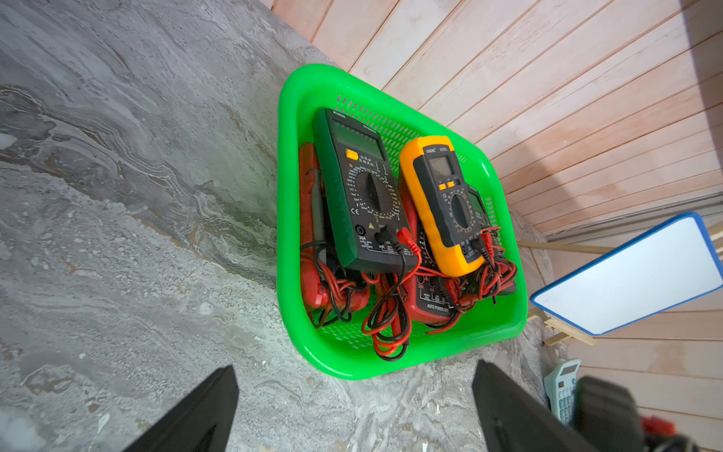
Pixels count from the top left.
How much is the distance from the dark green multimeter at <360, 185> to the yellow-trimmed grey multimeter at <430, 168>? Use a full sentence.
The distance from the dark green multimeter at <360, 185> to the yellow-trimmed grey multimeter at <430, 168> is 2.9 in.
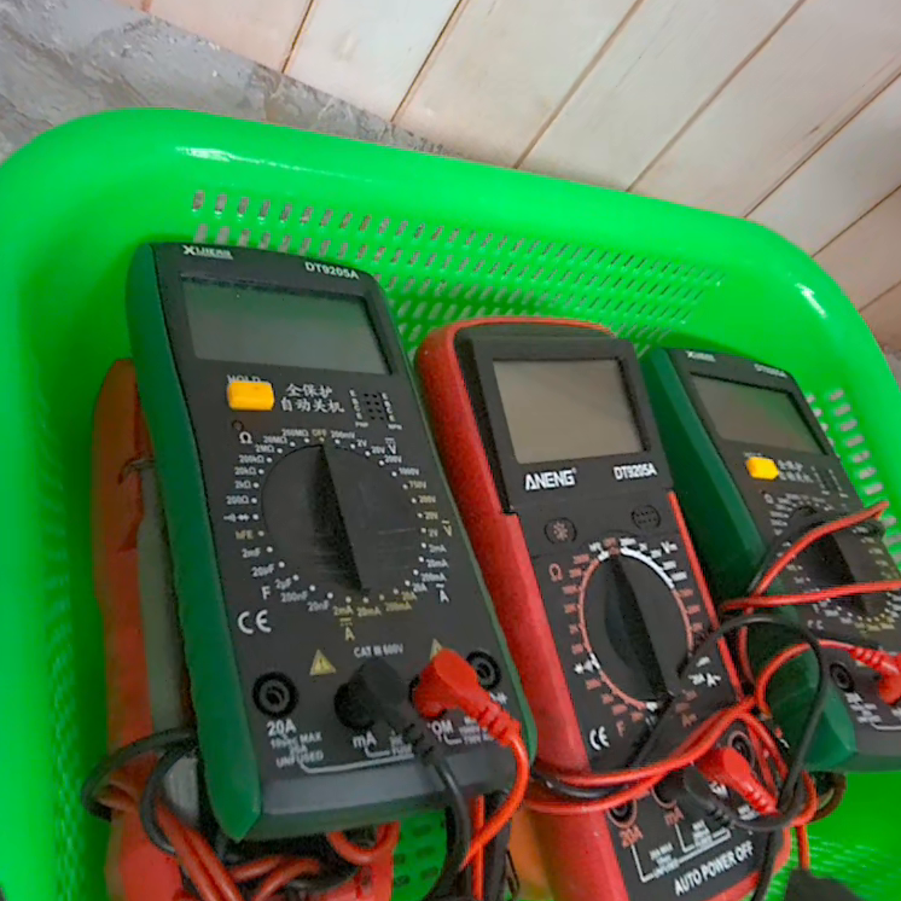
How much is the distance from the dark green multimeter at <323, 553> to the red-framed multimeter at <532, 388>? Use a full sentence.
The distance from the dark green multimeter at <323, 553> to the red-framed multimeter at <532, 388> is 4.0 in.
